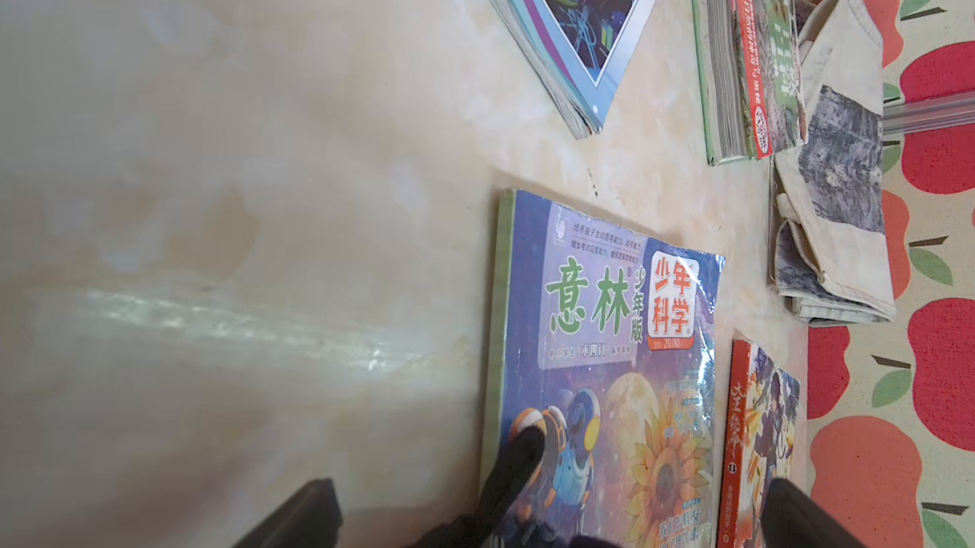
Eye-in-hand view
1. Coming at the sunflower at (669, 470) from the side nearest the gripper: is that from the right or left in the image?
left
2. Which way, left or right, should you tell someone standing behind the camera and facing the same way to turn so the sunflower is straight ahead?
right
